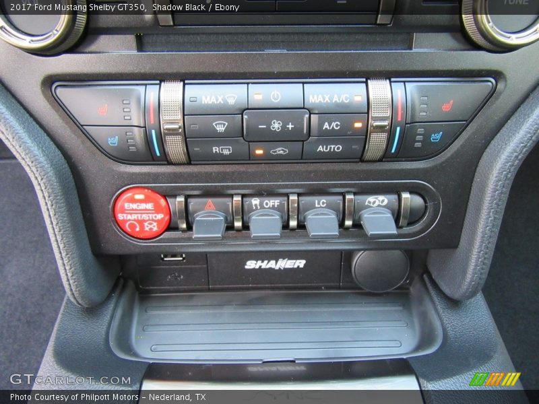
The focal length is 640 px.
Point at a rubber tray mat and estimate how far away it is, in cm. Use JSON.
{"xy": [274, 326], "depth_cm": 37.8}
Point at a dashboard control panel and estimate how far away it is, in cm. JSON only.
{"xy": [272, 118], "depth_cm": 31.6}
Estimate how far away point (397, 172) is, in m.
0.335
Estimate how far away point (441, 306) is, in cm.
37.6
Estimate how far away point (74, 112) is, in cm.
31.9
